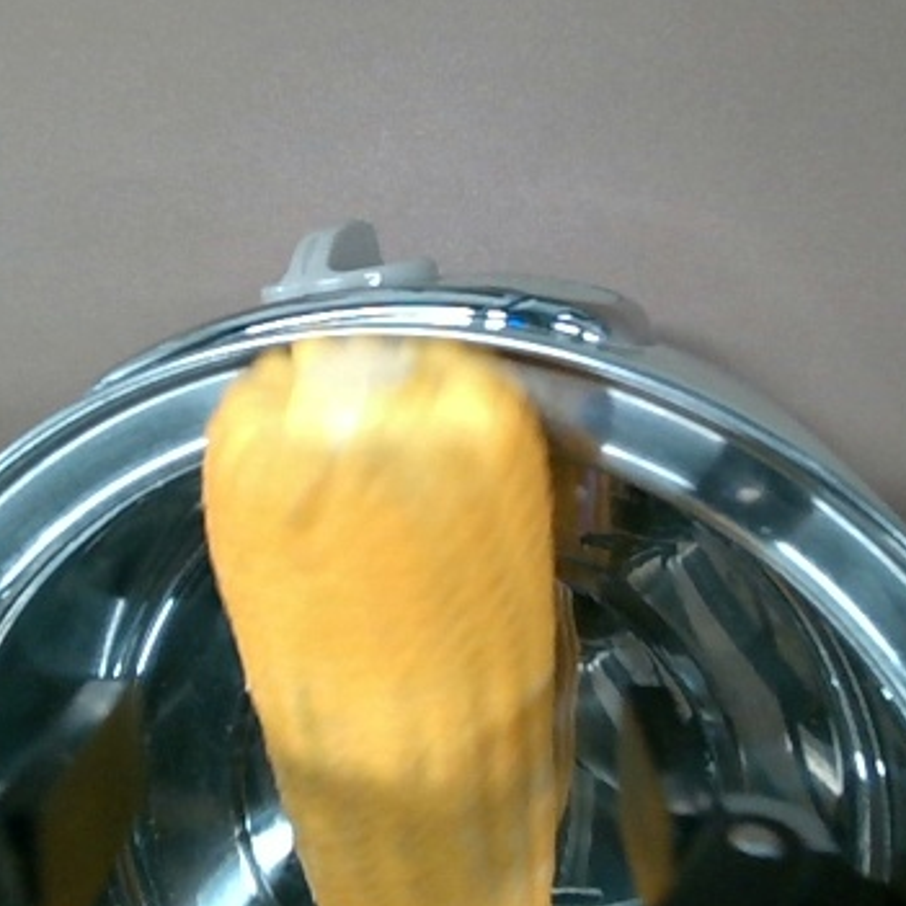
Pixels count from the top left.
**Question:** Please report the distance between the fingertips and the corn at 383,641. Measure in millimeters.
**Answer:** around 25 millimeters

